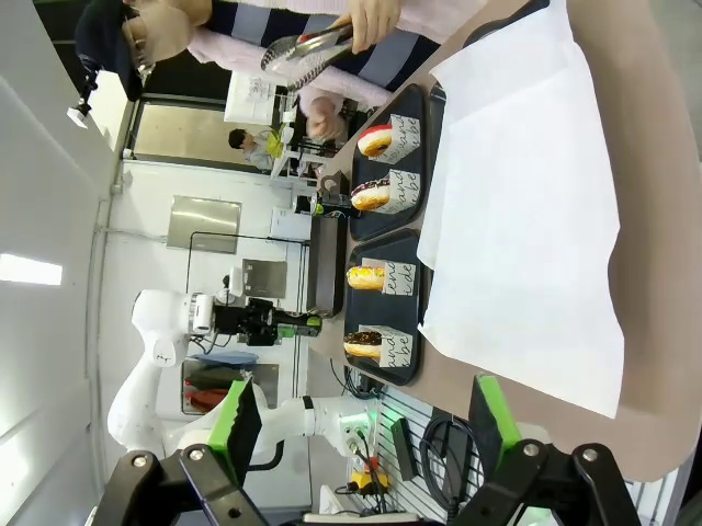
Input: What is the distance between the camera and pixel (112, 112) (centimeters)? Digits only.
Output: 305
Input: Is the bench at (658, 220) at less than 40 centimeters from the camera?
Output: yep
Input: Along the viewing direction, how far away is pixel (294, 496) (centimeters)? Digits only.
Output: 335
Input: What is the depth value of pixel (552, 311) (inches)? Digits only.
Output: 14
